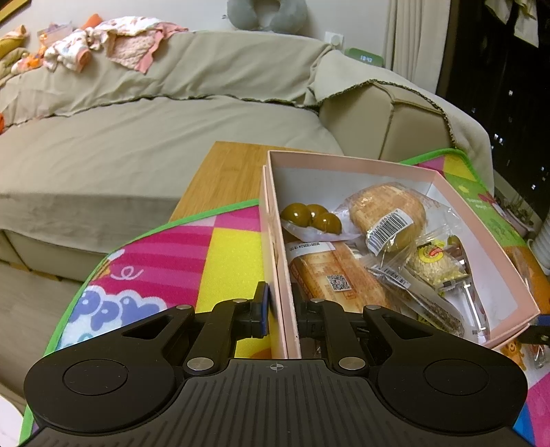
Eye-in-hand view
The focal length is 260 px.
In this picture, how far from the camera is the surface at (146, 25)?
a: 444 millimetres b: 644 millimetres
b
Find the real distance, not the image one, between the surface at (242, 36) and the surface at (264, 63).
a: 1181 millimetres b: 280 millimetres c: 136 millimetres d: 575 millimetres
c
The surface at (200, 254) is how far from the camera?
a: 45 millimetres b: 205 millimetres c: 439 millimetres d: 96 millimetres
b
